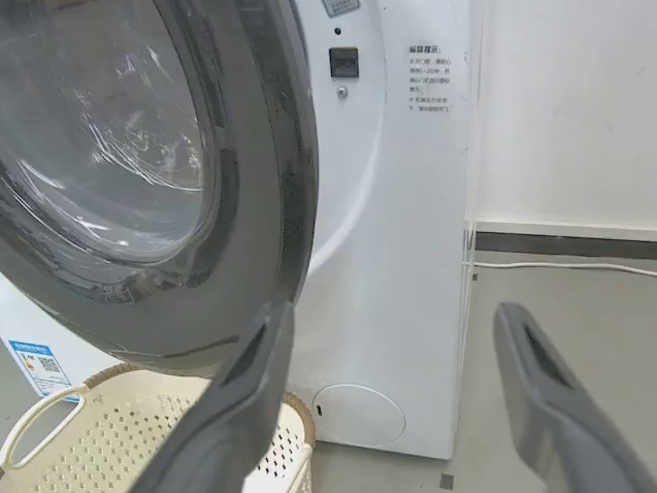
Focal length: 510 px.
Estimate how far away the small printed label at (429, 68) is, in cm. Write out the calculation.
Actual size ~ 4.6 cm
Edge pixels: (429, 44), (429, 111)
Size in pixels = 111 - 44 = 67 px
Distance from the camera = focal length * actual size / size in pixels = 510 * 4.6 / 67 = 35.0 cm
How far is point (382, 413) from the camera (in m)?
0.590
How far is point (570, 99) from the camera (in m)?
0.865
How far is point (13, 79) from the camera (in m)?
0.476
